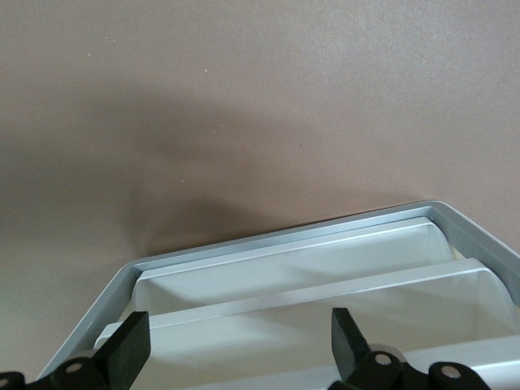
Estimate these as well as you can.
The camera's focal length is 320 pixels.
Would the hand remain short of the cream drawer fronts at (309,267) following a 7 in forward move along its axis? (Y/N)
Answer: N
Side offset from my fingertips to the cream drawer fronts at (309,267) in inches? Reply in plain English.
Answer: The arm's lateral step to align the jaws with the cream drawer fronts at (309,267) is 1.9 in right.
